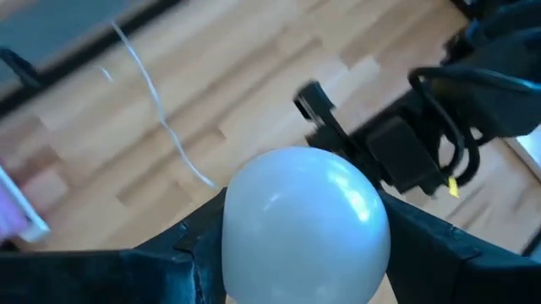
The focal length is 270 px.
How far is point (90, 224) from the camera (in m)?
0.391
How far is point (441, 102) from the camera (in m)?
0.202
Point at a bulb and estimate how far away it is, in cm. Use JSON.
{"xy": [307, 239], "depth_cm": 7.9}
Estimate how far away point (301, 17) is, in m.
0.503
